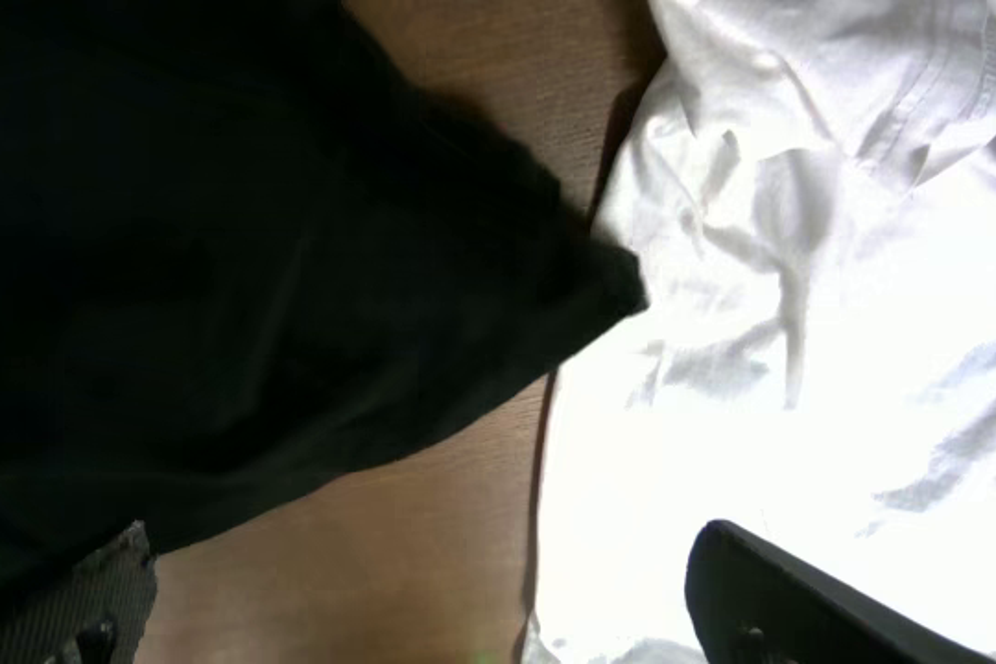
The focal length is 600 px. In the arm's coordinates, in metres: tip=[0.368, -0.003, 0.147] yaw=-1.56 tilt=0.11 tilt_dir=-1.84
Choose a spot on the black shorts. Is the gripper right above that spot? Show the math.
Black shorts: pixel (115, 242)
Going straight down, the gripper lands at: (379, 246)
Gap right in the image ~ -0.099 m
Gap up in the image ~ 0.004 m
Image right, in the arm's axes = (cos(yaw), sin(yaw)) = (cos(-1.56), sin(-1.56)) = (0.011, -1.000)
Image up, in the arm's axes = (-sin(yaw), cos(yaw)) = (1.000, 0.011)
Move = gap right * image right + gap up * image up = -0.099 * (0.011, -1.000) + 0.004 * (1.000, 0.011) = (0.003, 0.099) m
New position = tip + move = (0.368, -0.003) + (0.003, 0.099) = (0.371, 0.096) m
Length of the move = sqrt(0.003**2 + 0.099**2) = 0.099 m
Lined up (within 0.02 m)? 0.099 >= 0.02, so no
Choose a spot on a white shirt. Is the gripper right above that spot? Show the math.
White shirt: pixel (795, 332)
Going straight down, the gripper lands at: (379, 246)
Gap right in the image ~ 0.185 m
Gap up in the image ~ -0.046 m
Image right, in the arm's axes = (cos(yaw), sin(yaw)) = (cos(-1.56), sin(-1.56)) = (0.011, -1.000)
Image up, in the arm's axes = (-sin(yaw), cos(yaw)) = (1.000, 0.011)
Move = gap right * image right + gap up * image up = 0.185 * (0.011, -1.000) + (-0.046) * (1.000, 0.011) = (-0.044, -0.186) m
New position = tip + move = (0.368, -0.003) + (-0.044, -0.186) = (0.324, -0.189) m
Length of the move = sqrt((-0.044)**2 + (-0.186)**2) = 0.191 m
Lined up (within 0.02 m)? 0.191 >= 0.02, so no
